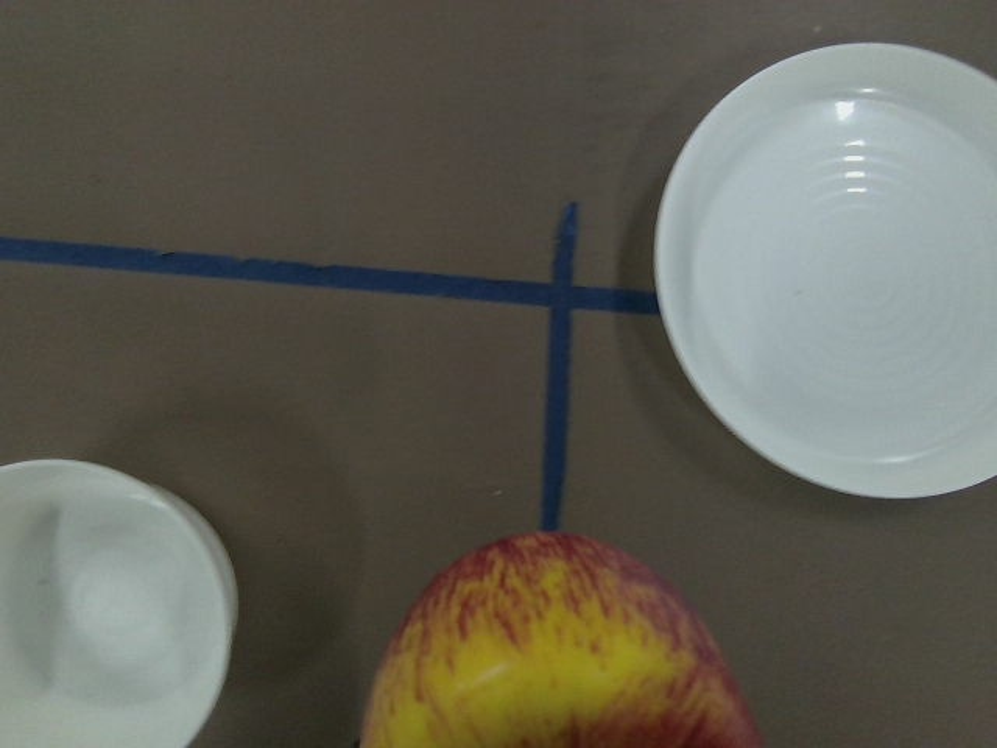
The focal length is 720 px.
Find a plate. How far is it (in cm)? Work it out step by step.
Position in the image: (826, 242)
Endpoints: (825, 49), (825, 485)
Size in pixels = 485 - 49 = 436 px
Physical size ≈ 17.8 cm
Distance = focal length · physical size / size in pixels = 720 · 17.8 / 436 = 29.4 cm
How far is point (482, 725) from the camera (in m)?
0.122
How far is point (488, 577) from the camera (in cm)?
14.1
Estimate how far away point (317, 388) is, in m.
0.302
